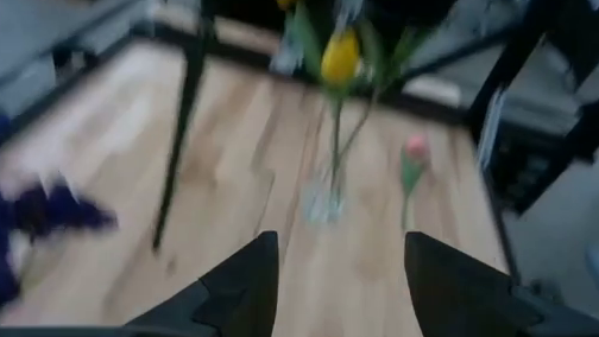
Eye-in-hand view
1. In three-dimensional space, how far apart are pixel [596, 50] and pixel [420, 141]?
Approximately 139.8 inches.
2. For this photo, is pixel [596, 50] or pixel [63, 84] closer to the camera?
Pixel [63, 84].
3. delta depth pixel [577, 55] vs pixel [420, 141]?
Approximately 105.7 inches.
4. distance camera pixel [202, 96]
Approximately 27.7 inches.
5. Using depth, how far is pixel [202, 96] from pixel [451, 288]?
Approximately 26.7 inches.
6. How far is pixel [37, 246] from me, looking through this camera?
Approximately 17.0 inches.
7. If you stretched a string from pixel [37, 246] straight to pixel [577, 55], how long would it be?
Approximately 165.7 inches.
